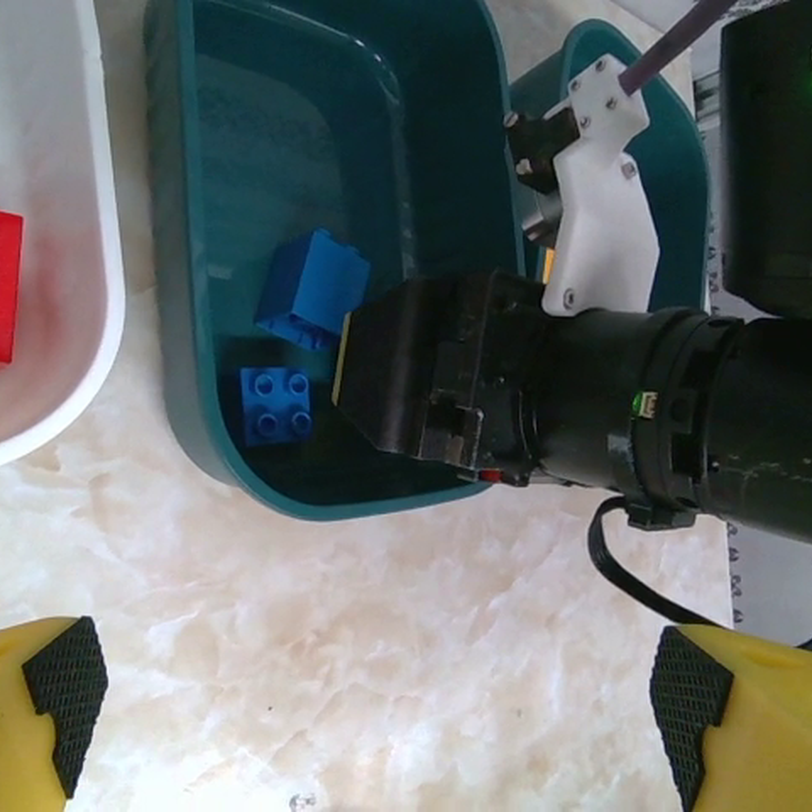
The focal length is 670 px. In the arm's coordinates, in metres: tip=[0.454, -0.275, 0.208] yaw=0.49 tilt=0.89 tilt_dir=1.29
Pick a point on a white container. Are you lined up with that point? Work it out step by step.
White container: pixel (97, 337)
Where the gripper would land if lowered vertically: (32, 558)
Error right in the image: about -0.002 m
Error up in the image: about 0.068 m
Image right, in the arm's axes = (cos(yaw), sin(yaw)) = (cos(0.49), sin(0.49)) = (0.882, 0.471)
Image up, in the arm's axes = (-sin(yaw), cos(yaw)) = (-0.471, 0.882)
Move = error right * image right + error up * image up = -0.002 * (0.882, 0.471) + 0.068 * (-0.471, 0.882) = (-0.034, 0.059) m
New position = tip + move = (0.454, -0.275) + (-0.034, 0.059) = (0.420, -0.216) m
Length of the move = sqrt((-0.034)^2 + 0.059^2) = 0.068 m
Lined up (within 0.02 m)? 0.068 >= 0.02, so no
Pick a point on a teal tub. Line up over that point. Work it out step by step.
Teal tub: pixel (190, 366)
Where the gripper would land if lowered vertically: (32, 558)
Error right in the image: about 0.033 m
Error up in the image: about 0.066 m
Image right, in the arm's axes = (cos(yaw), sin(yaw)) = (cos(0.49), sin(0.49)) = (0.882, 0.471)
Image up, in the arm's axes = (-sin(yaw), cos(yaw)) = (-0.471, 0.882)
Move = error right * image right + error up * image up = 0.033 * (0.882, 0.471) + 0.066 * (-0.471, 0.882) = (-0.002, 0.074) m
New position = tip + move = (0.454, -0.275) + (-0.002, 0.074) = (0.452, -0.201) m
Length of the move = sqrt((-0.002)^2 + 0.074^2) = 0.074 m
Already lined up (within 0.02 m)? 0.074 >= 0.02, so no
